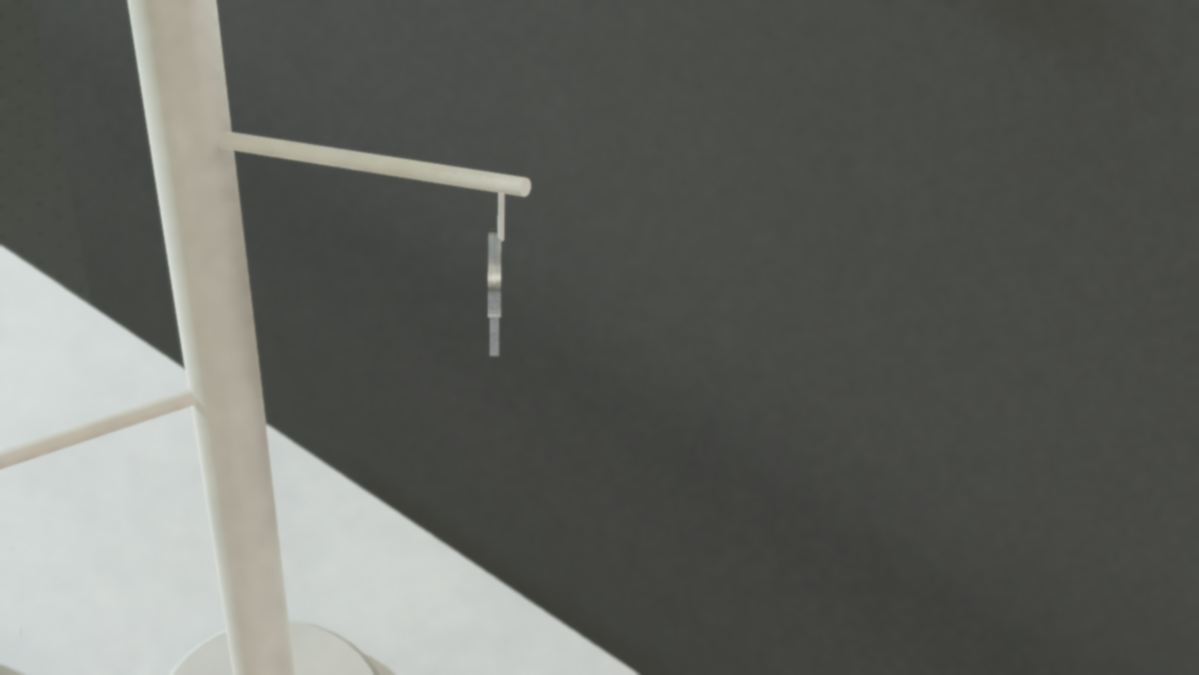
**quick check: the key near (494, 288) or pixel (1, 19) closer to cam?**
The key near (494, 288)

**quick check: pixel (214, 308) or pixel (143, 122) closer to cam?**
Pixel (214, 308)

**quick check: pixel (268, 217) or pixel (231, 674) closer to cam?**
Pixel (231, 674)

**Find the distance between pixel (209, 551) and the camera. Give it in cm.**
About 118cm

